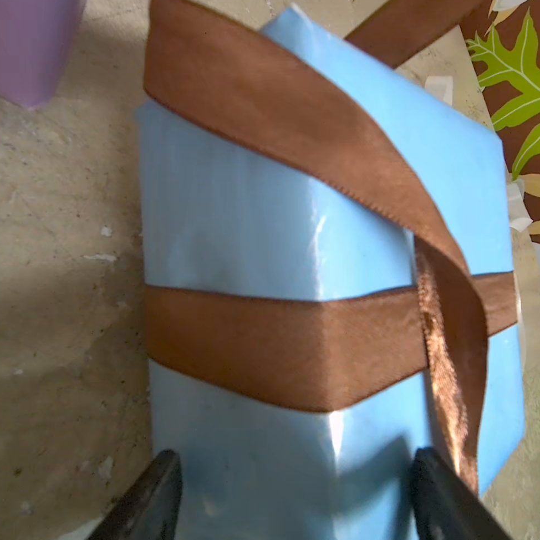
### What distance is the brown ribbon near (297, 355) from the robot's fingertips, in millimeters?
37mm.

